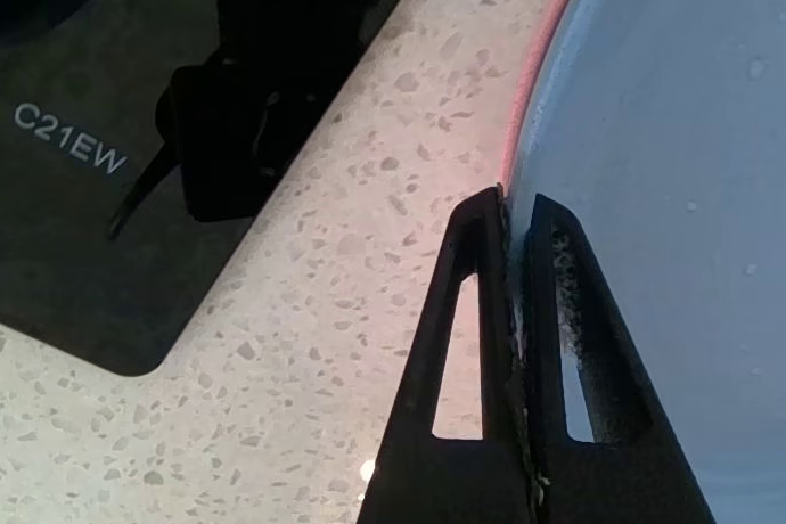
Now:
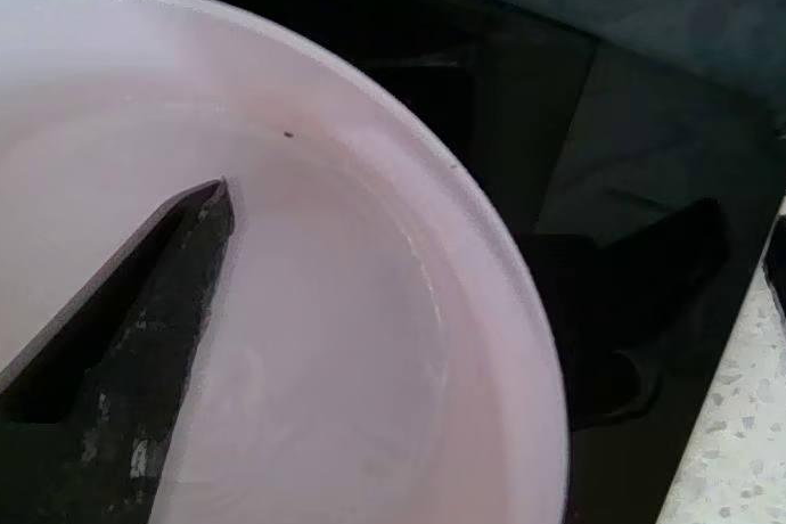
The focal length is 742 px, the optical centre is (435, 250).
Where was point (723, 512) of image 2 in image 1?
out of view
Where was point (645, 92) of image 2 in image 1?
out of view
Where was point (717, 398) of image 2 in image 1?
out of view
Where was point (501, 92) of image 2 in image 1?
out of view
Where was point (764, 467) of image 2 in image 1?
out of view
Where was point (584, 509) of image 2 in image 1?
out of view
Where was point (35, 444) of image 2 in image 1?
on the gripper
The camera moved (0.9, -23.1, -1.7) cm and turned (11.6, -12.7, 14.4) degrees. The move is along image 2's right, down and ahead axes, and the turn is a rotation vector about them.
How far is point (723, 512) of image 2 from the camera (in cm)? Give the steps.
Match in image 1: out of view, so can't triangulate
Depth by eye ≈ 16.7 cm
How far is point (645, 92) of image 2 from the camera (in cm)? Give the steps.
Match in image 1: out of view, so can't triangulate
Depth by eye ≈ 15.1 cm
